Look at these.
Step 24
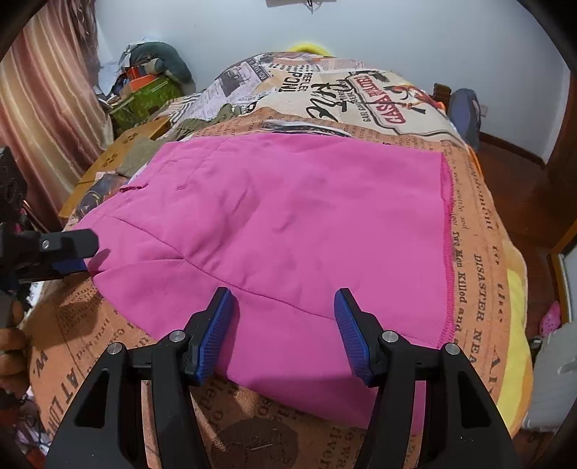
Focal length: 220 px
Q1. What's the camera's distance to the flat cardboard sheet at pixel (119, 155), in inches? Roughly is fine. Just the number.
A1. 23

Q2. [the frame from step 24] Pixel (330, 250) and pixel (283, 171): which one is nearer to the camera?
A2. pixel (330, 250)

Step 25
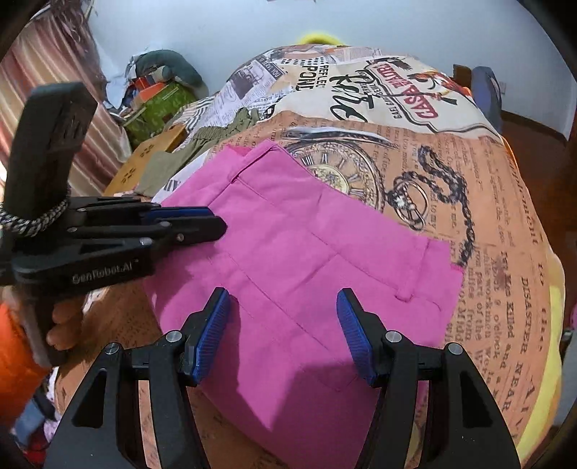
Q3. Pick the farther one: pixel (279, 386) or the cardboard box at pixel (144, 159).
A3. cardboard box at pixel (144, 159)

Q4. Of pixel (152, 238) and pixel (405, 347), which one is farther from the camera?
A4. pixel (152, 238)

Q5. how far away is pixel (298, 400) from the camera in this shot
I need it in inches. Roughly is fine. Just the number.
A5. 3

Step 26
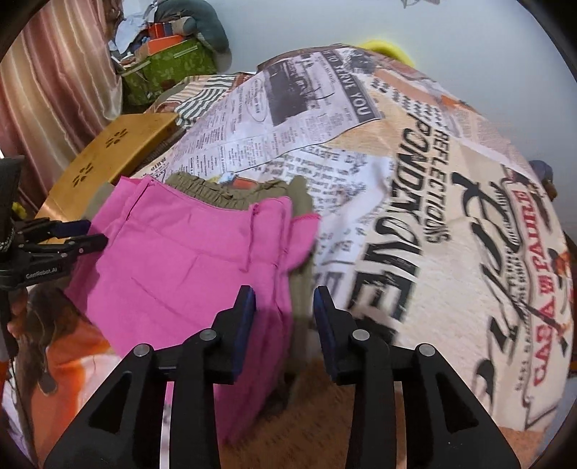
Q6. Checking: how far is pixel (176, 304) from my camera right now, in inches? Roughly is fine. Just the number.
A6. 6

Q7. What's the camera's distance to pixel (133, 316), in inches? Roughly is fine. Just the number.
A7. 6

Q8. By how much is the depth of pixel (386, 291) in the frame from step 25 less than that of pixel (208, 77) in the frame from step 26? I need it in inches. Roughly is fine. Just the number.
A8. 19

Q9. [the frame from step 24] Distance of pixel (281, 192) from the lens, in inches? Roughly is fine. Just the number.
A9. 7

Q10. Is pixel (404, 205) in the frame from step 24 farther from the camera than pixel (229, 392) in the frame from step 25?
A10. Yes.

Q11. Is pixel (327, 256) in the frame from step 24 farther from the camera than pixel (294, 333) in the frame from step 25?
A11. Yes.

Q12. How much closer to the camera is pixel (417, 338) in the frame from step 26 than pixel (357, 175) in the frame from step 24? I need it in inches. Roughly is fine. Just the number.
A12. 4

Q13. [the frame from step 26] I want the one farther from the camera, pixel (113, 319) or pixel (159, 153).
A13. pixel (159, 153)

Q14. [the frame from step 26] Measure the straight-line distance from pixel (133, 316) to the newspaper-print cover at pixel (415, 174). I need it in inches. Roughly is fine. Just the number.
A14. 13

